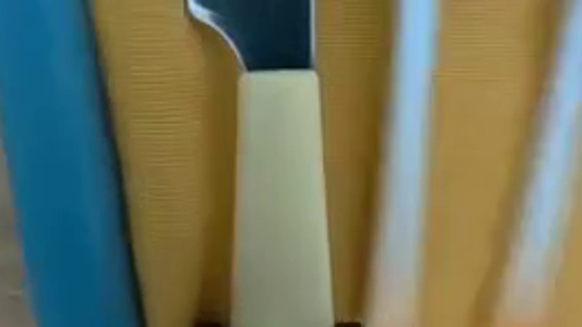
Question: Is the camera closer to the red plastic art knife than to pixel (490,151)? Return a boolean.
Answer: I can't spot any red plastic art knife.

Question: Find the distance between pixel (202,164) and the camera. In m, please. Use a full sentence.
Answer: The distance between the lens and pixel (202,164) is 0.104 meters.

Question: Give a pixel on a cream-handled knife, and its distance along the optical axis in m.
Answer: (248,82), 0.103 meters

